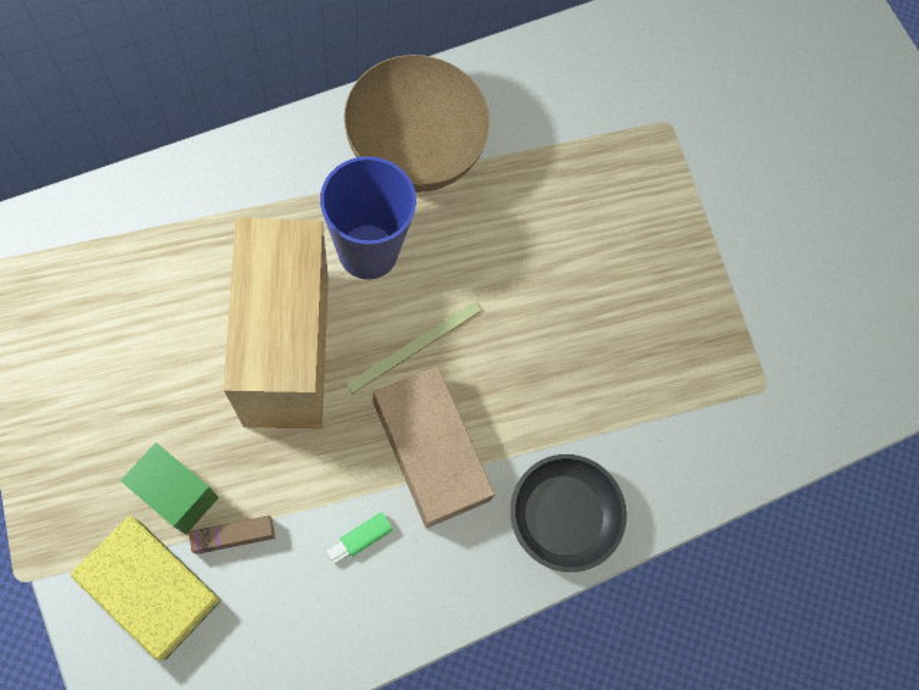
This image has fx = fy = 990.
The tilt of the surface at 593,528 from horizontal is 2 degrees.
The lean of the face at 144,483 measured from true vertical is 90 degrees.
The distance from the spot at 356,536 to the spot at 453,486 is 9.0 cm.
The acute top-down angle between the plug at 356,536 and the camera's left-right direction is 33 degrees.
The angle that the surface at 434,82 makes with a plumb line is 24 degrees.
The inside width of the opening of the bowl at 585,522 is 9.0 cm.
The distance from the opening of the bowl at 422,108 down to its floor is 6.5 cm.
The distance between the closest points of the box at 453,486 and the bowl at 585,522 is 1.6 cm.
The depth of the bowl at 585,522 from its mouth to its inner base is 1.9 cm.
